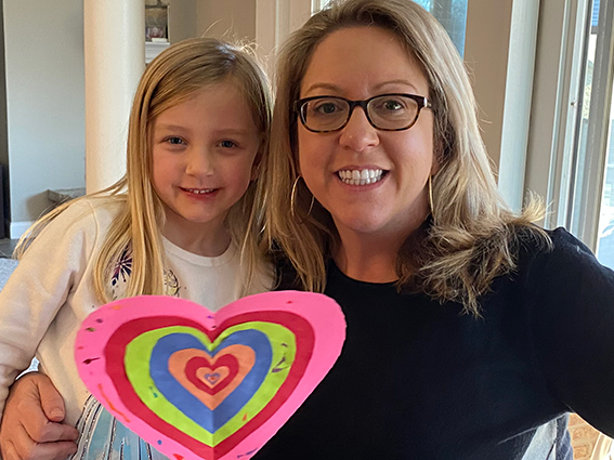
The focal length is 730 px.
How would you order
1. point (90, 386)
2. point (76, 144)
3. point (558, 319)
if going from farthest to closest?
point (76, 144)
point (558, 319)
point (90, 386)

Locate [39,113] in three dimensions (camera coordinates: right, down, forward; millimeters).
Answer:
(-2183, -955, 5905)

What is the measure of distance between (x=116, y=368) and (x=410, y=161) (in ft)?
1.58

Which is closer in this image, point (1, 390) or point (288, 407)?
point (288, 407)

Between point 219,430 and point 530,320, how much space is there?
0.43 m

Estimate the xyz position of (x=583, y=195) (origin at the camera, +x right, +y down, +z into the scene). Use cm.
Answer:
(73, -9, 194)

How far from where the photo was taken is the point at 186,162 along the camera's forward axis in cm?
108

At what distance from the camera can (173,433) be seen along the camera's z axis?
74cm

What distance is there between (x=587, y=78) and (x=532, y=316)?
1147 mm

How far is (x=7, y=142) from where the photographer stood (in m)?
5.85

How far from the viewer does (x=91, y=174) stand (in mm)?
2896

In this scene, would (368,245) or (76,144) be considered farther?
(76,144)

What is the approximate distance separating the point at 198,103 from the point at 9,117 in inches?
205

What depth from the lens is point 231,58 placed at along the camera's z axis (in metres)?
1.17

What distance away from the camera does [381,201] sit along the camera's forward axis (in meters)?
0.99

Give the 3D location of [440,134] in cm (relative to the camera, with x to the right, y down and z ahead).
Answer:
(19, -14, 106)

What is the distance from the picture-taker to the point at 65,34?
5.90 m

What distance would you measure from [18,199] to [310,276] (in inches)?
213

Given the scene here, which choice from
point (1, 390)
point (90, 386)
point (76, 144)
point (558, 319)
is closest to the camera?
point (90, 386)

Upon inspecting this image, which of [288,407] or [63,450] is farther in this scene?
[63,450]

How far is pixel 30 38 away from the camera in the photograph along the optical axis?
227 inches

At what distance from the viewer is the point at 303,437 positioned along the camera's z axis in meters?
1.00

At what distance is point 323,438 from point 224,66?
22.9 inches
